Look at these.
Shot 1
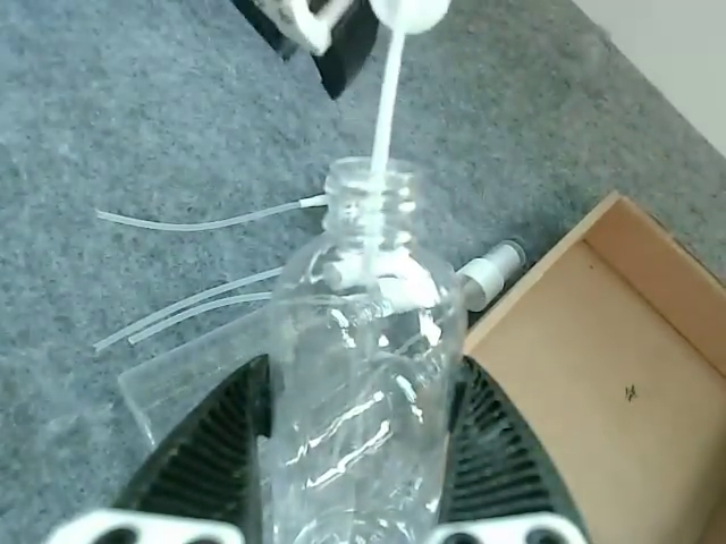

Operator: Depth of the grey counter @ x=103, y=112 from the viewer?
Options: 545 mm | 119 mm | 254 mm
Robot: 254 mm
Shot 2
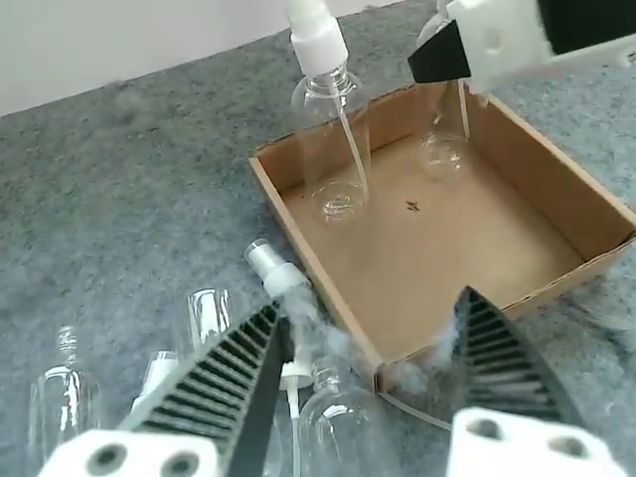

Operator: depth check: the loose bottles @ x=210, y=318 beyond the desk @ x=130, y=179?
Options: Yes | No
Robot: No
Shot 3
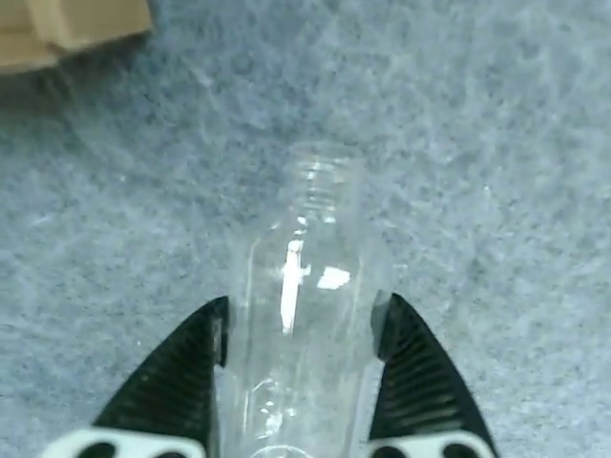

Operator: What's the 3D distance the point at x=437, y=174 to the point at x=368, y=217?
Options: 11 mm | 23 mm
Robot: 23 mm
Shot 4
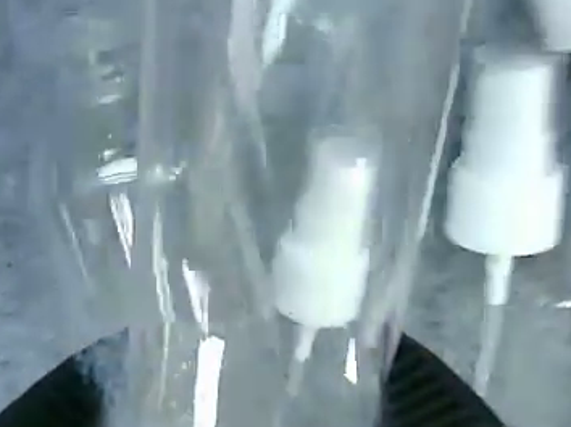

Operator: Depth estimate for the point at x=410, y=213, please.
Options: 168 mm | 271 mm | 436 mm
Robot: 168 mm
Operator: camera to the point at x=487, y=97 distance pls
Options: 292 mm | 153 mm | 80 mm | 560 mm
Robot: 153 mm
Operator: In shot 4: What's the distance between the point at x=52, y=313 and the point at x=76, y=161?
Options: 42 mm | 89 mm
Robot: 42 mm
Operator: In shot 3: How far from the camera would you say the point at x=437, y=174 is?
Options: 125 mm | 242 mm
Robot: 125 mm
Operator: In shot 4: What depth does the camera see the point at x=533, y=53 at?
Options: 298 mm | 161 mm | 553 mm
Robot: 161 mm
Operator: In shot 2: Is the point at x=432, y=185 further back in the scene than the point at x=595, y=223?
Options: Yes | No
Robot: Yes
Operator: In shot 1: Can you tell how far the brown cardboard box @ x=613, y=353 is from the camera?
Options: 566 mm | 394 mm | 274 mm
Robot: 274 mm
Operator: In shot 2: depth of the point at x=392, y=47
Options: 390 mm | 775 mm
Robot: 390 mm
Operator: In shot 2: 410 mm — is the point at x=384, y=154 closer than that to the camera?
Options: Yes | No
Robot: Yes
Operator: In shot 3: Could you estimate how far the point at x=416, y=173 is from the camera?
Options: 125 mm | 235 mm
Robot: 125 mm
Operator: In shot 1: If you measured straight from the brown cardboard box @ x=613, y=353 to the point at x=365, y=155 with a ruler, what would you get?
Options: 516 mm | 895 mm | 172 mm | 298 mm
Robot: 172 mm
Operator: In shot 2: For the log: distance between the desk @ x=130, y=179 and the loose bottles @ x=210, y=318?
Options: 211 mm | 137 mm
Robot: 137 mm
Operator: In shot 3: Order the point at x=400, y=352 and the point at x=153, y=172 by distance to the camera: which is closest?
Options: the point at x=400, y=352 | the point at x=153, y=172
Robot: the point at x=400, y=352
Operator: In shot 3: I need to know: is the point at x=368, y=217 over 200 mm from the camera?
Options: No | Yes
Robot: No
